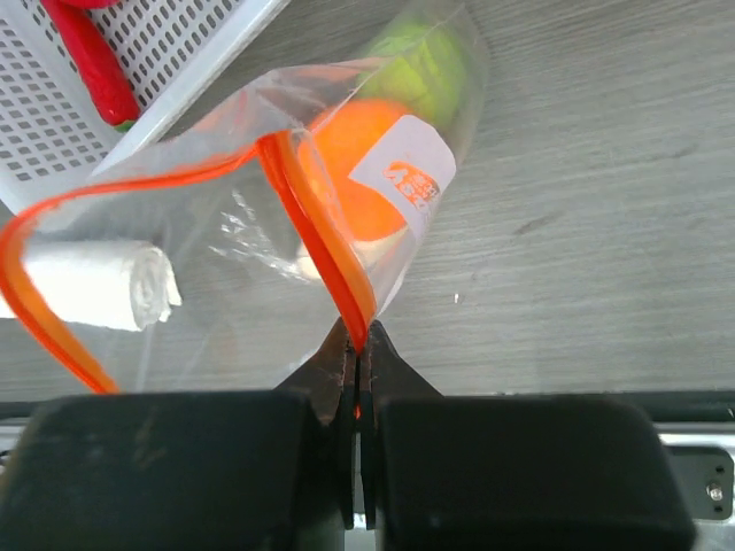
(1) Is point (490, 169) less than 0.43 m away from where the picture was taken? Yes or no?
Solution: Yes
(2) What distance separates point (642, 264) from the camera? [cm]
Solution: About 32.8 cm.
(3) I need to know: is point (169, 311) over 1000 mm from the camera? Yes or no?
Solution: No
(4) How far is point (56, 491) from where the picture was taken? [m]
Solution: Point (56, 491) sits about 0.030 m away.
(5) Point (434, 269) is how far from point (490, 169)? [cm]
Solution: It comes to 9.1 cm.
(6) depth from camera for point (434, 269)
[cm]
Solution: Point (434, 269) sits about 37.2 cm away.
